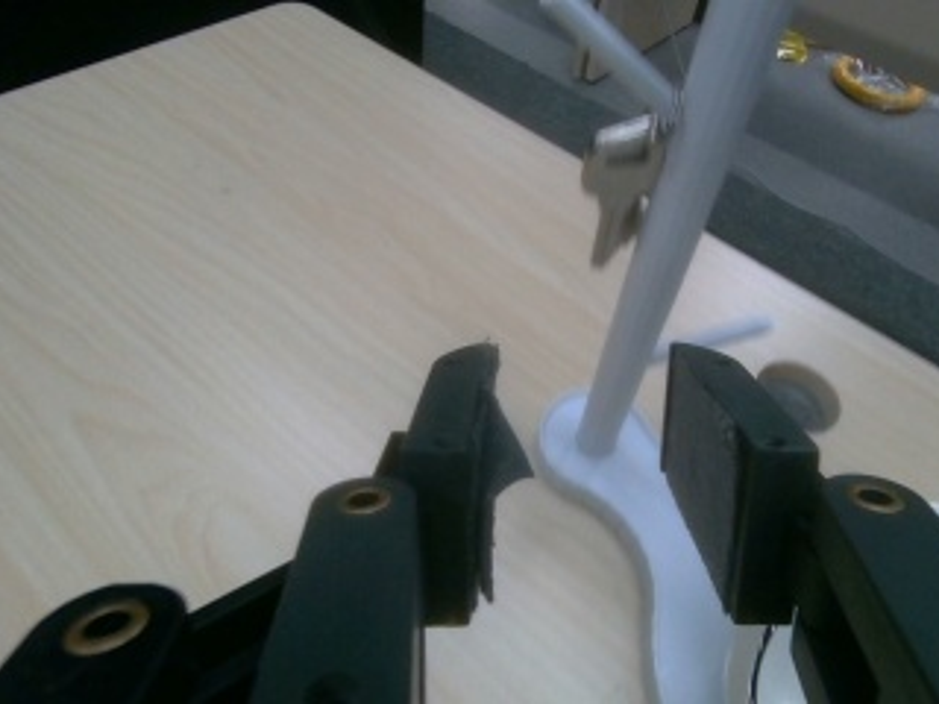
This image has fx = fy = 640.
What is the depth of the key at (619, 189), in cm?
20.0
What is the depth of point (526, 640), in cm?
26.5
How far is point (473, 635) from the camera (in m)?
0.265
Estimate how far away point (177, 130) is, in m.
0.448
